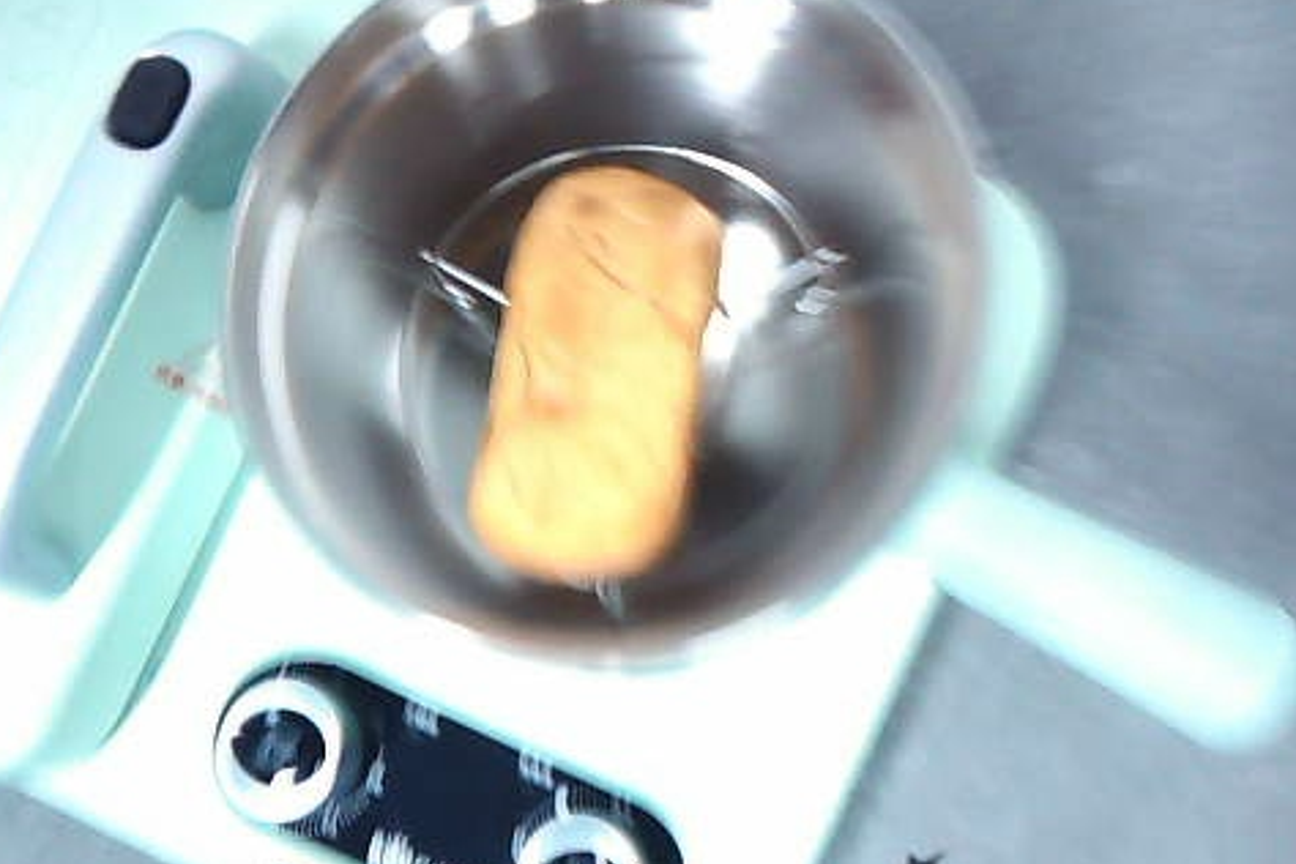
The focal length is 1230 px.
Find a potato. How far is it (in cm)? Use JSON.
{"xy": [589, 375], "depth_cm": 25.1}
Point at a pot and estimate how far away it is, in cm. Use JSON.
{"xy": [318, 345], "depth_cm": 26.5}
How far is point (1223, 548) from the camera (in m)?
0.372
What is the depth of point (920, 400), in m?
0.238
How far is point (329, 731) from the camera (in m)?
0.317
